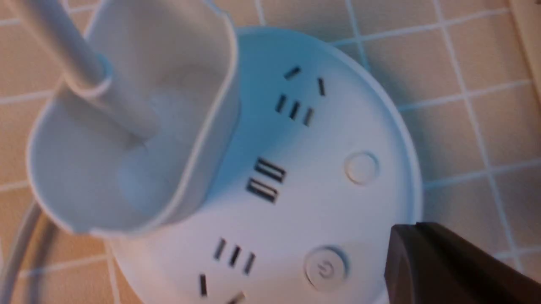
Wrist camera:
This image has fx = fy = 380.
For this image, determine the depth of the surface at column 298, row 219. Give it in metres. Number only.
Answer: 0.145
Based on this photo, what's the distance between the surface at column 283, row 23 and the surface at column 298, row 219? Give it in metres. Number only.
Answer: 0.097
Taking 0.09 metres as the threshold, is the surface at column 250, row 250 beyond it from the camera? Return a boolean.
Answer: True
